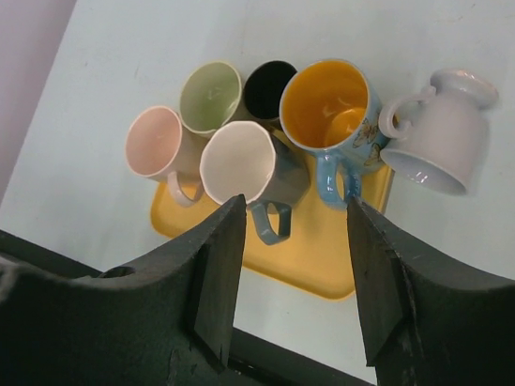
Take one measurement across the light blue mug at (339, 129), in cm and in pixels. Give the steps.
Real span ≈ 11.5 cm
Endpoints: (306, 68), (363, 172)
Apparent span = sqrt((363 - 306)^2 + (172 - 68)^2) = 119 px
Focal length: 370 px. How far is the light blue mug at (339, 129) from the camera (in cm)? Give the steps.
Distance from the camera = focal length * real span / apparent span = 370 * 11.5 / 119 = 35.8 cm
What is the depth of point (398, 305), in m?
0.074
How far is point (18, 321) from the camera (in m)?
0.035
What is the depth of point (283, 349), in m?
0.395
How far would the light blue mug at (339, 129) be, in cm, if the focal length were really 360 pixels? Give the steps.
Distance from the camera = focal length * real span / apparent span = 360 * 11.5 / 119 = 34.8 cm
